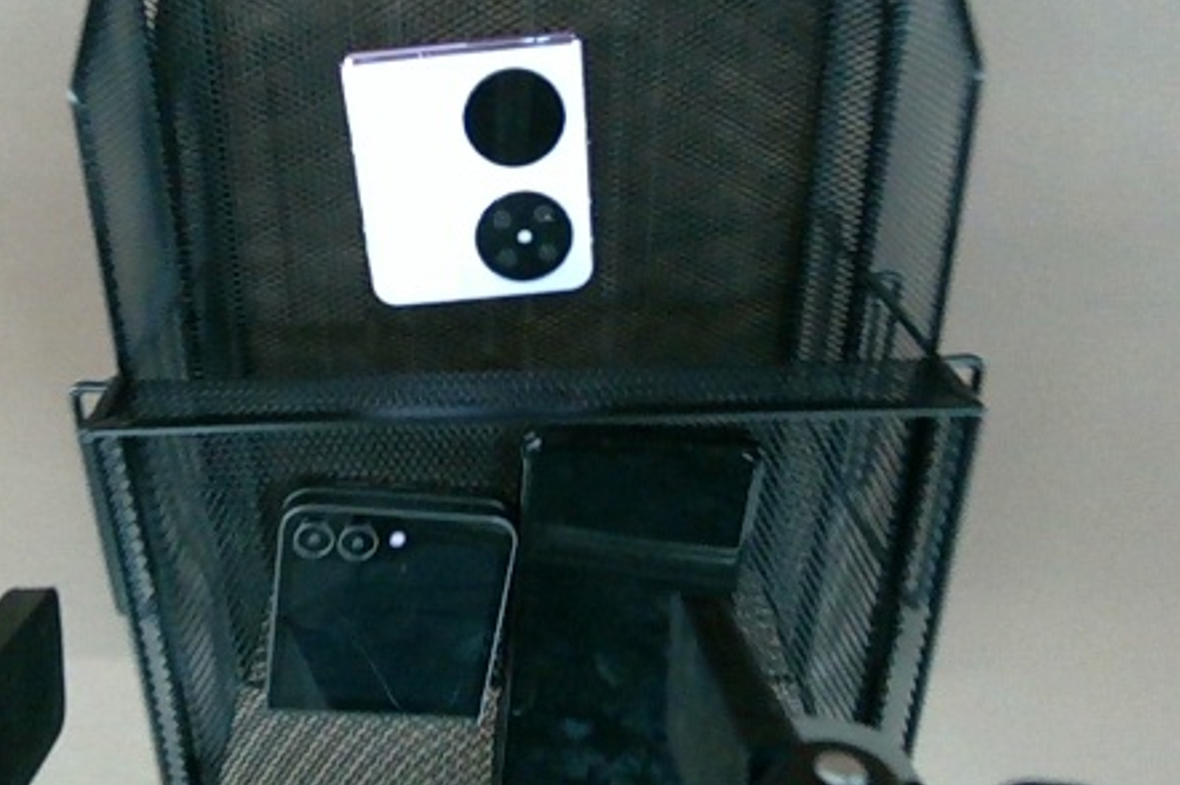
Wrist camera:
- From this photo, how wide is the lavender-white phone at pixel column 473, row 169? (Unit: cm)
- ~7.3 cm
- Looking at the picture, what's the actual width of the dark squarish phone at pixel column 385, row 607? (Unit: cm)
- ~7.1 cm
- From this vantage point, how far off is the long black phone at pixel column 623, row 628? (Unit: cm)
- ~32.8 cm
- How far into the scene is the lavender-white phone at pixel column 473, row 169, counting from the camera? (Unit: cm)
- ~32.4 cm
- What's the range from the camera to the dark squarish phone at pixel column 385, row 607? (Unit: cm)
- ~32.0 cm
